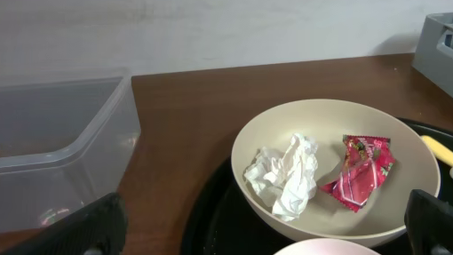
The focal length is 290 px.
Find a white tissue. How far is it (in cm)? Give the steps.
Location: (280, 176)
Opposite edges: (265, 203), (311, 139)
Span in the image = sqrt((311 - 265)^2 + (203 - 139)^2) = 79 px
Physical span ≈ 7.9 cm
Depth = focal length * physical span / span in the image = 290 * 7.9 / 79 = 29.0 cm
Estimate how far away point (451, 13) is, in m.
0.541
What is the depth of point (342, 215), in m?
0.285
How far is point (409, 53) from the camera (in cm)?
64.6
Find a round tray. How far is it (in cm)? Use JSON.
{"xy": [228, 236], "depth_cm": 26.9}
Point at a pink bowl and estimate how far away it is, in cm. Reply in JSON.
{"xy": [321, 251], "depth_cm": 21.7}
